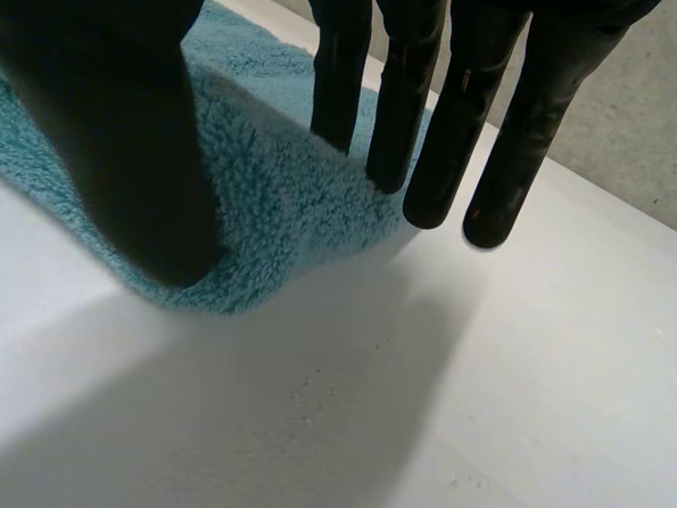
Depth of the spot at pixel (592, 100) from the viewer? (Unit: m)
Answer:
0.539 meters
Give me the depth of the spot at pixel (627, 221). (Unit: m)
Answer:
0.493 meters
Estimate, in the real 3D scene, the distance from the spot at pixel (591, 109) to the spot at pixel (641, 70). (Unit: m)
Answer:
0.062 meters
